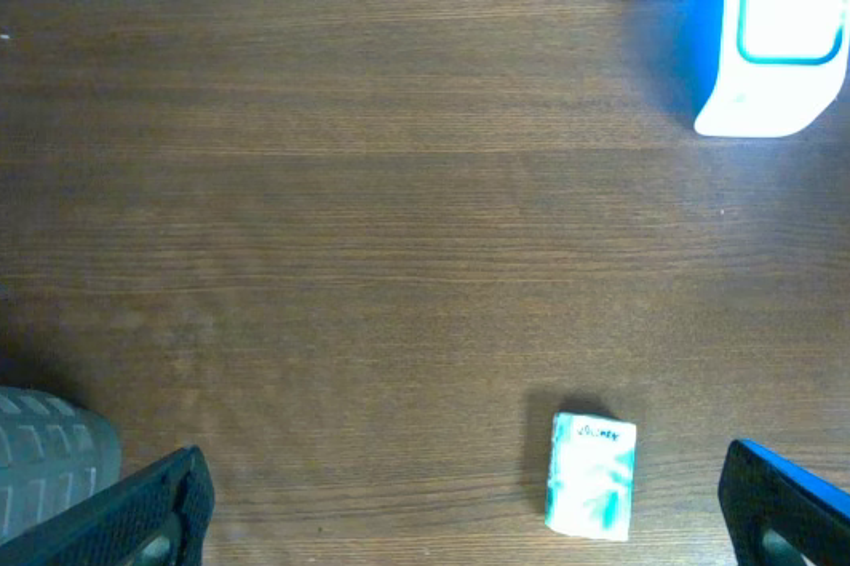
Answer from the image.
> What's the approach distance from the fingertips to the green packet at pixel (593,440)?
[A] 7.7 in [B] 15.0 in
[A] 7.7 in
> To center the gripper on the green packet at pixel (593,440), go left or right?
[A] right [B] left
[A] right
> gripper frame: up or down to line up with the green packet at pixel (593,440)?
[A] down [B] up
[A] down
